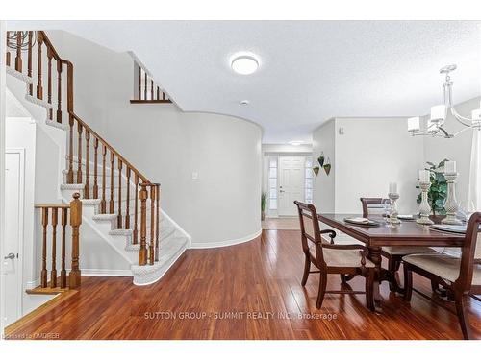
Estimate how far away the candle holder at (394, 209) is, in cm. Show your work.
Edge pixels: (393, 192), (394, 224)
Real size ≈ 28.8 cm
Size in pixels = √((394 - 393)² + (224 - 192)²) = 32 px
Focal length ≈ 220 px
Depth = focal length × real size / size in pixels = 220 × 28.8 / 32 = 198.0 cm
